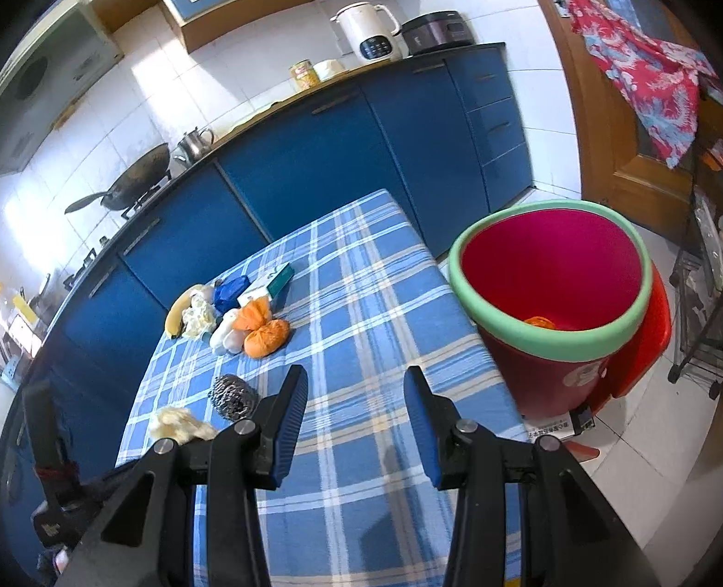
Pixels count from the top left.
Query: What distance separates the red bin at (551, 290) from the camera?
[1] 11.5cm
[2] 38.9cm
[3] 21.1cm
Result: [2] 38.9cm
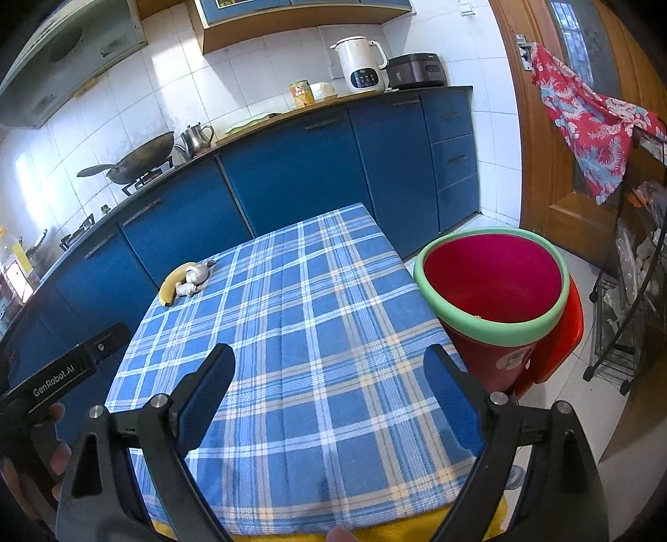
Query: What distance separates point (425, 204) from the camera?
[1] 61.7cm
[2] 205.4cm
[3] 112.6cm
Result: [3] 112.6cm
